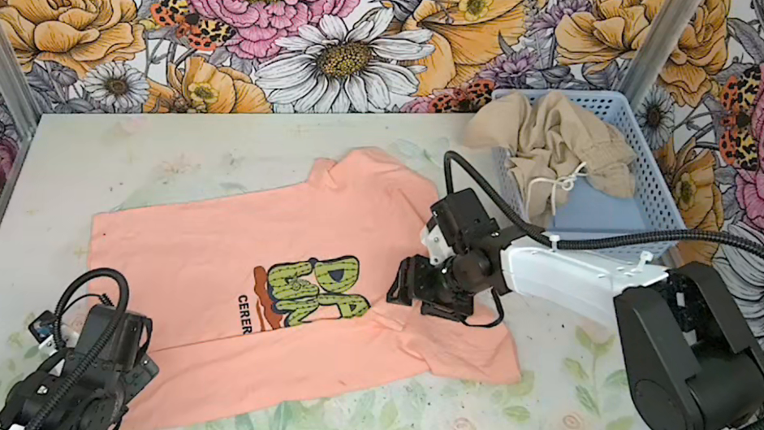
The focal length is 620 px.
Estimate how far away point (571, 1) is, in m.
1.078
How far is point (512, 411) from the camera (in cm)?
87.1
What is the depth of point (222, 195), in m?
1.106
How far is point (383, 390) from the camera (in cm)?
89.2
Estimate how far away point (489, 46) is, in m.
1.160
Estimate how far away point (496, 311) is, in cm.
78.3
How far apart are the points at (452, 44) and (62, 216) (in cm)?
77.0
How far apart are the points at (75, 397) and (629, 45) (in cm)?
110.8
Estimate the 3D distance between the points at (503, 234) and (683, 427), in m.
0.274
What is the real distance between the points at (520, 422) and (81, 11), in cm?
96.5
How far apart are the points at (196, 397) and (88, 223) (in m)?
0.380
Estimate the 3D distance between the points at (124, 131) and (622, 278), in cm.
94.4
